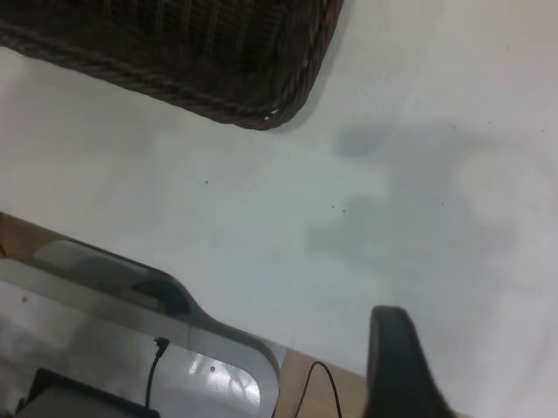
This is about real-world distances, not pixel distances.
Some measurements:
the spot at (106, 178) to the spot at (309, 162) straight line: 17.3 centimeters
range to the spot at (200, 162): 44.5 centimeters
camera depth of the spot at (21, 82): 45.2 centimeters
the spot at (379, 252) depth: 43.9 centimeters
